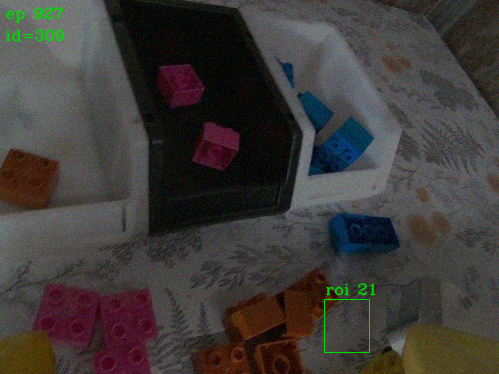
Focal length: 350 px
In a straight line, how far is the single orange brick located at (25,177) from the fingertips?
19.6cm
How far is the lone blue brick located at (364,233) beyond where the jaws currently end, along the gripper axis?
21.7cm
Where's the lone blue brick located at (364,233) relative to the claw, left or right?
right
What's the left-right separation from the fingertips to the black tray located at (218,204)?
left by 0.4cm
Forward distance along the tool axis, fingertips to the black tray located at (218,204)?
16.5cm
